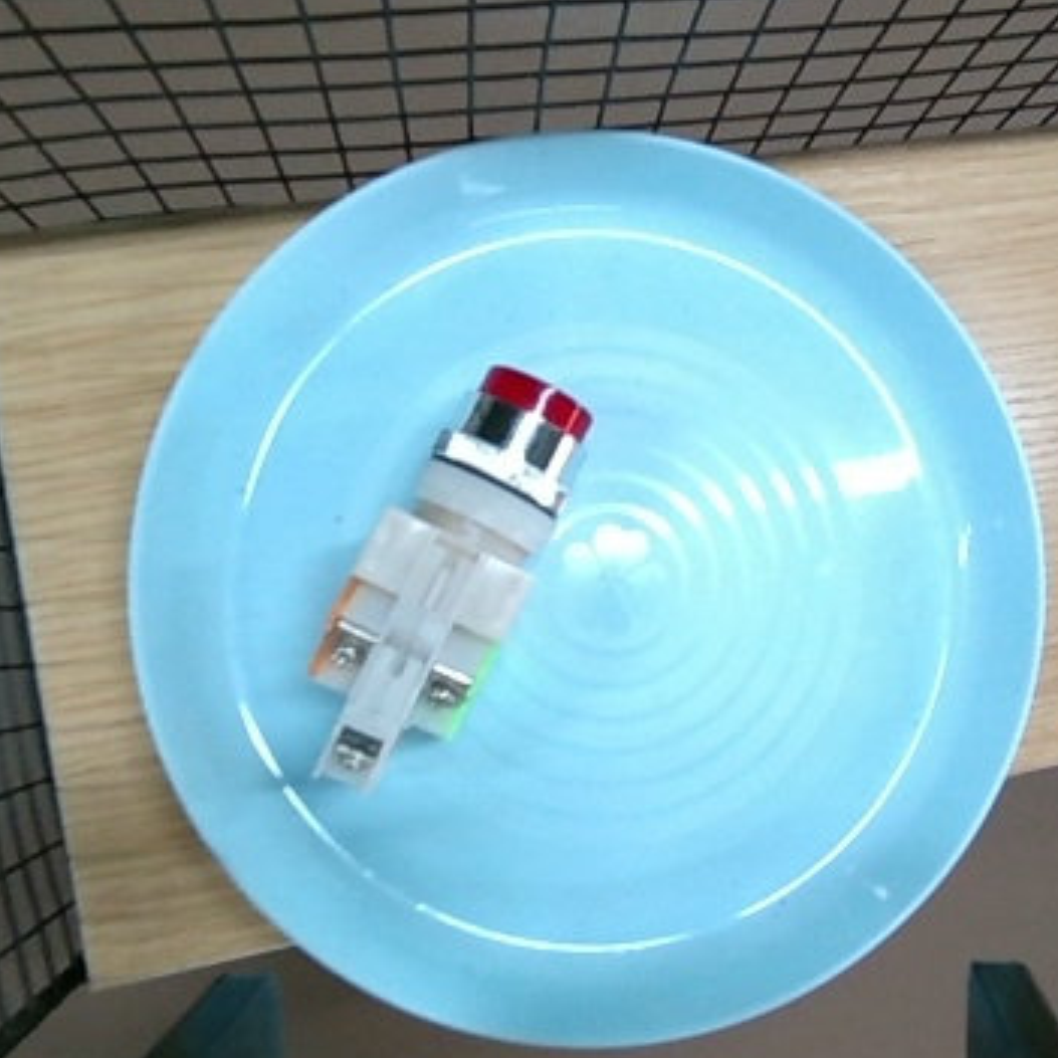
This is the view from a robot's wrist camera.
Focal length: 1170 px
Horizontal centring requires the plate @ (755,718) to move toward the left.
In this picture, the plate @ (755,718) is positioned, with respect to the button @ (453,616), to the right.
